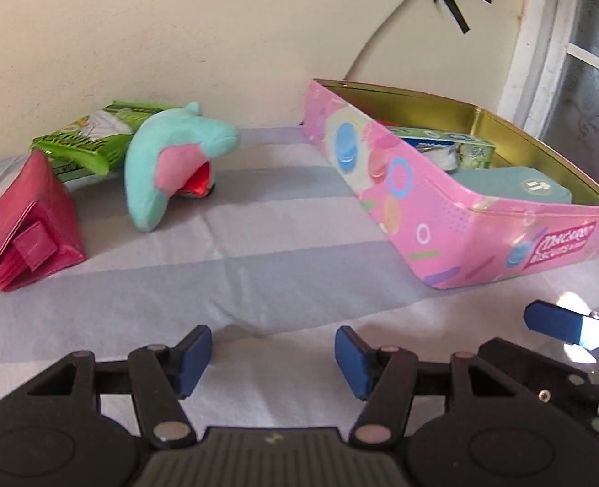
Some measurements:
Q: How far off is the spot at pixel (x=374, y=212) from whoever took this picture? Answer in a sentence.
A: The spot at pixel (x=374, y=212) sits 260 millimeters from the camera.
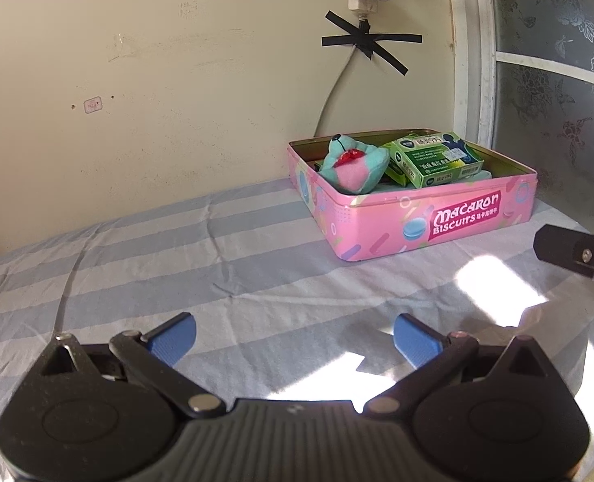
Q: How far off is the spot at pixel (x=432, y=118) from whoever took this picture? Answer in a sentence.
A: The spot at pixel (x=432, y=118) sits 593 millimeters from the camera.
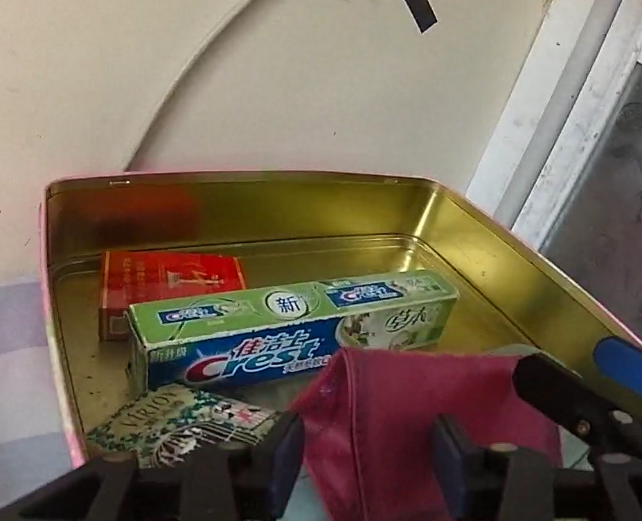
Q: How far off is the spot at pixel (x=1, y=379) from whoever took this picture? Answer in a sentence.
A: The spot at pixel (x=1, y=379) sits 216 millimeters from the camera.
